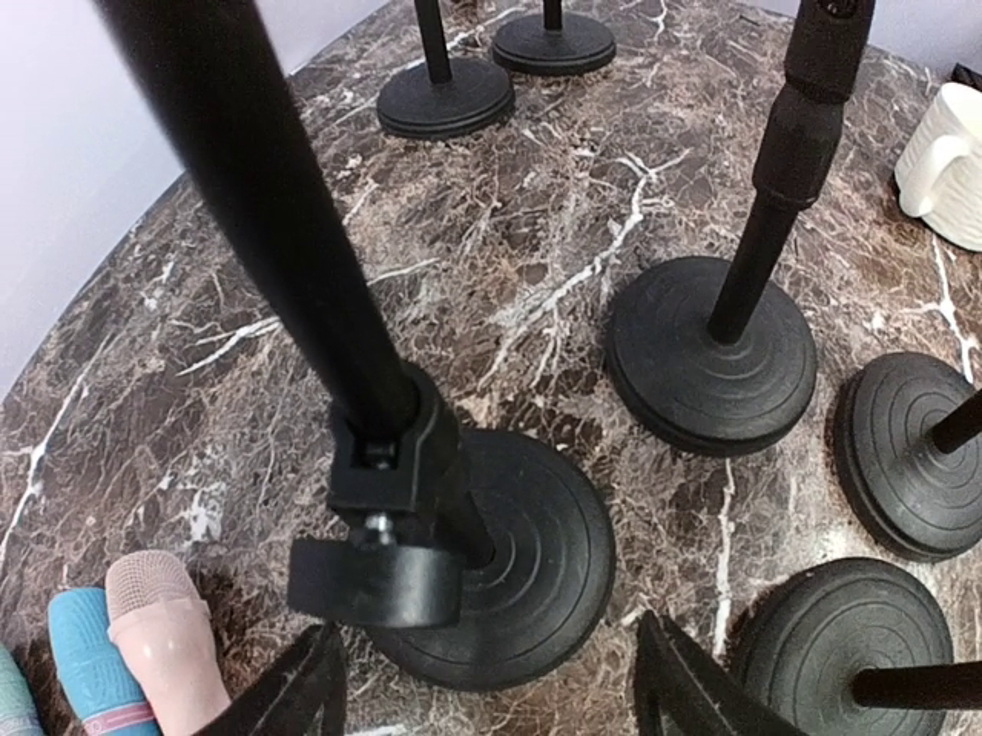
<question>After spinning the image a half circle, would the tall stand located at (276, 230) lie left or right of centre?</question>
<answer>Right</answer>
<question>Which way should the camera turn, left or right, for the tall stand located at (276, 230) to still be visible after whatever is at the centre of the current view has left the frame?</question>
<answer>Left</answer>
